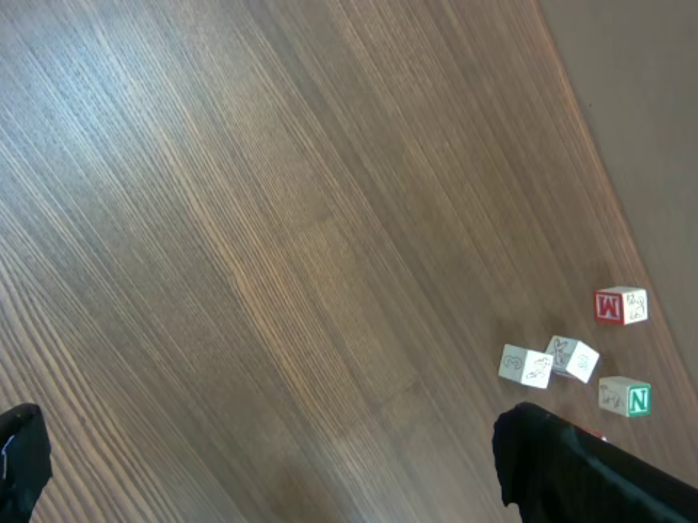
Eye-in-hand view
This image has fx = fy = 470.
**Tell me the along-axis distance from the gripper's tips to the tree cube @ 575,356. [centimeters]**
27.3cm

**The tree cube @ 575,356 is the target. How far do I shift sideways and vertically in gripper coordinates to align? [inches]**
10.5in to the right, 7.5in down

